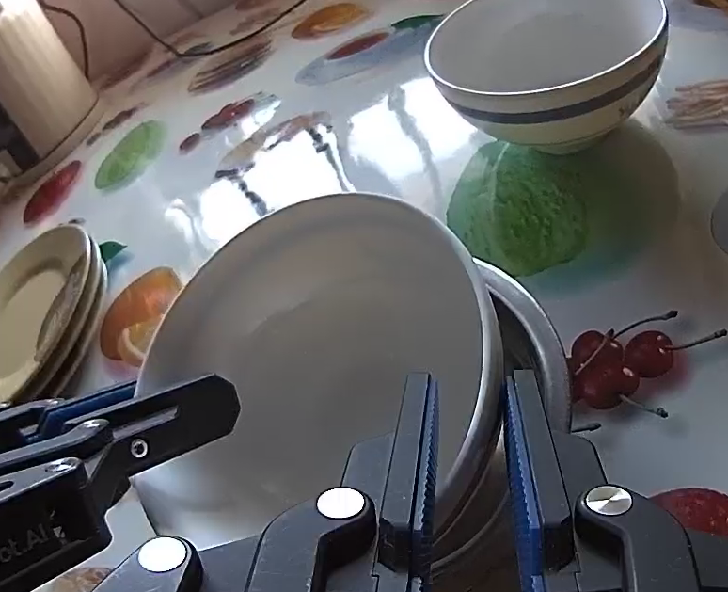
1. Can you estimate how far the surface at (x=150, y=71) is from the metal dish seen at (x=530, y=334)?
0.644 m
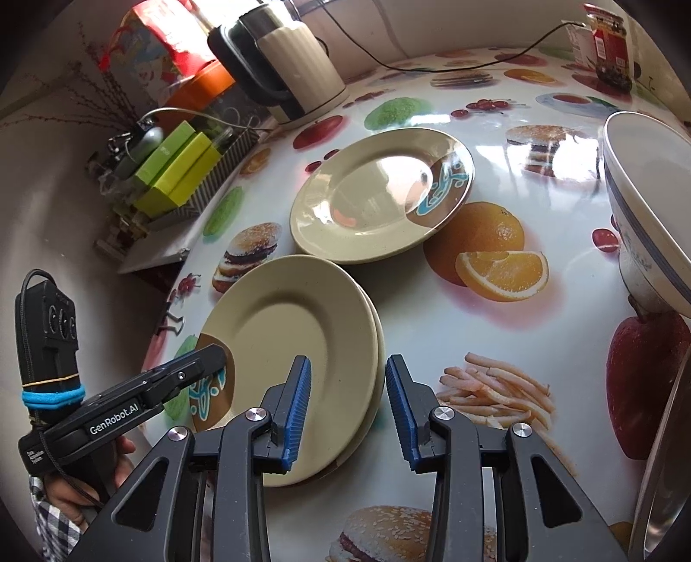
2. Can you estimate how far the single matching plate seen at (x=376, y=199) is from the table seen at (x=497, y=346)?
0.134 m
